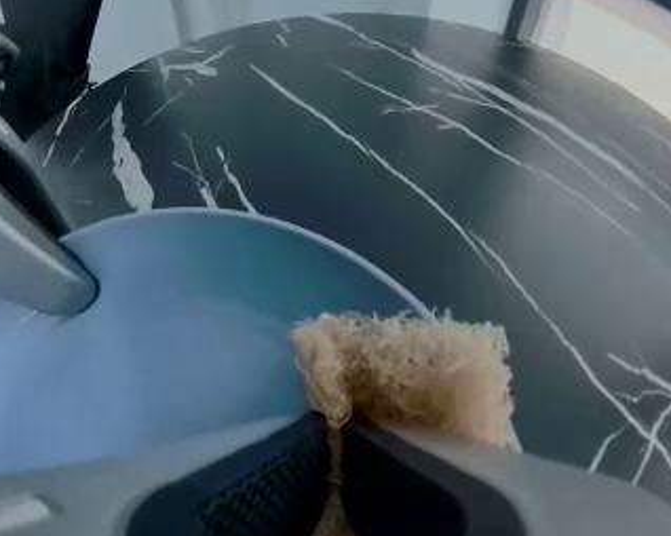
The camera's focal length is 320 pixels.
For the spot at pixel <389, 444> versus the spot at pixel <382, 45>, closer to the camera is the spot at pixel <389, 444>.
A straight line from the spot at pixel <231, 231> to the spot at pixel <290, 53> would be 11.0 in long.
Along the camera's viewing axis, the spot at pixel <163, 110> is 9.7 in out.
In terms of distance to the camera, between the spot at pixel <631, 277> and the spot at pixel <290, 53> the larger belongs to the spot at pixel <290, 53>.
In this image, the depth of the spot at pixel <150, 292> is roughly 5.4 in.
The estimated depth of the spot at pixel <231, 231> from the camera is 5.2 in.
